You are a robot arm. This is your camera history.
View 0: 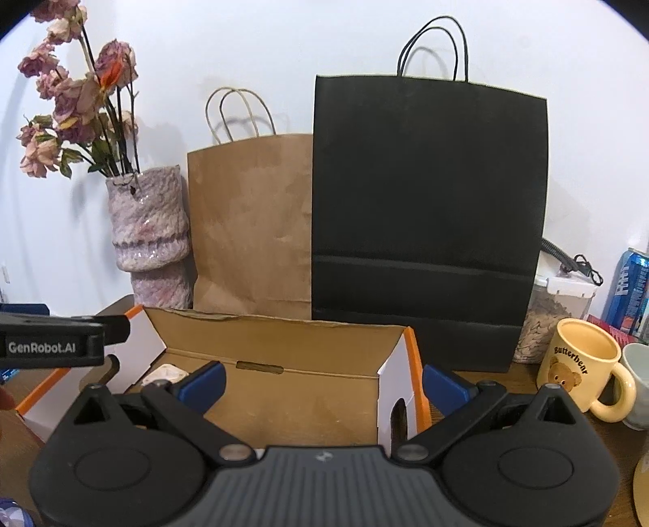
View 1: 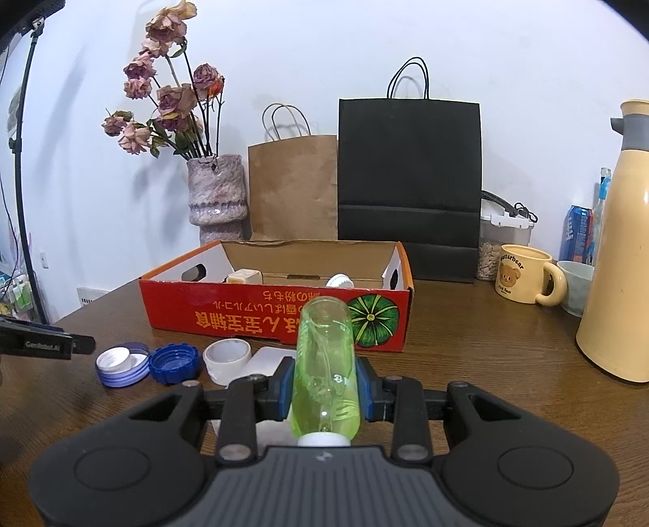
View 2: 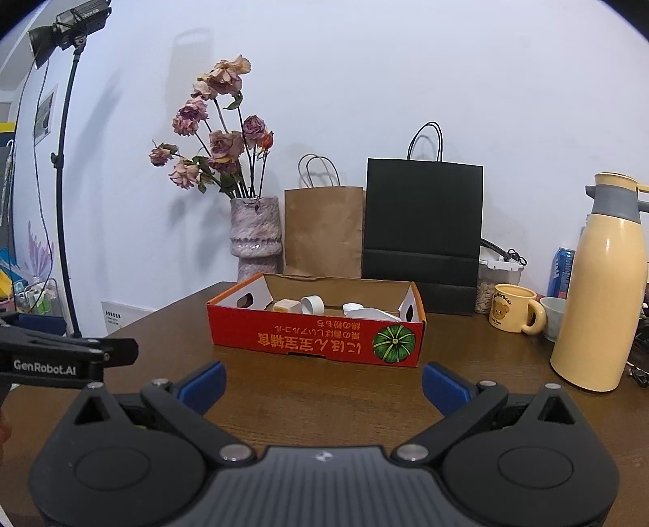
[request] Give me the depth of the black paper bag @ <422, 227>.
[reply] Roughly 61.9 cm.
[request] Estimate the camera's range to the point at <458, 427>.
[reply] Its depth is about 6.4 cm.
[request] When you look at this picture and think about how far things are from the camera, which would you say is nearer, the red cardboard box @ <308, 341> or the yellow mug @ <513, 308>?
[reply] It looks like the red cardboard box is nearer.
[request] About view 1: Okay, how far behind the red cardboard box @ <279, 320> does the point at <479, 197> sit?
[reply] Roughly 13.9 cm farther from the camera.
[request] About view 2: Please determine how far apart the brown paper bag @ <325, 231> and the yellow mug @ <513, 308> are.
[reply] ~47.0 cm
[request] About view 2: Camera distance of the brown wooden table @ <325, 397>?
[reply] 35.5 cm, roughly.
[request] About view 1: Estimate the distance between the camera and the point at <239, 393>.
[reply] 8.4 cm.
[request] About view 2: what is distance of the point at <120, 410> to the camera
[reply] That's 6.2 cm.
